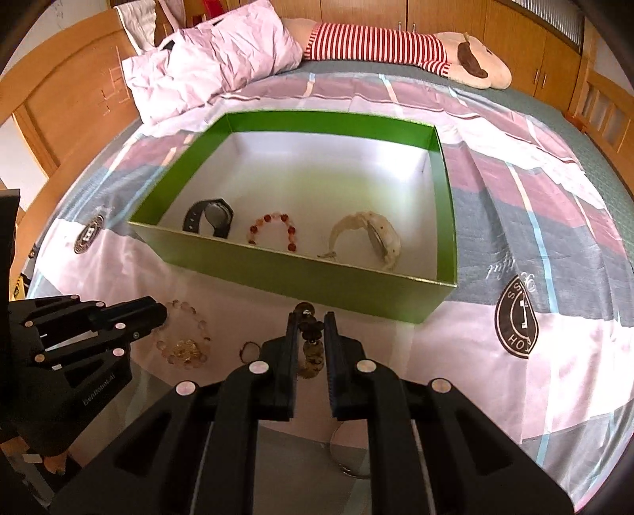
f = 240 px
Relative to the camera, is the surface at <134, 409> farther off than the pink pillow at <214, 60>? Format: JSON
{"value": false}

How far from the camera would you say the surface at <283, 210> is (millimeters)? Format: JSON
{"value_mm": 263}

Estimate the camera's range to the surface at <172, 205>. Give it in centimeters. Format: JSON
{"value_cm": 23.8}

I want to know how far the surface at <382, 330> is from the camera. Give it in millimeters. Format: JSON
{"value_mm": 185}

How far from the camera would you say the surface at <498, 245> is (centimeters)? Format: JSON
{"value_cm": 20.4}

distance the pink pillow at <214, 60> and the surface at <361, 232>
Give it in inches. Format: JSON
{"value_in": 24.4}

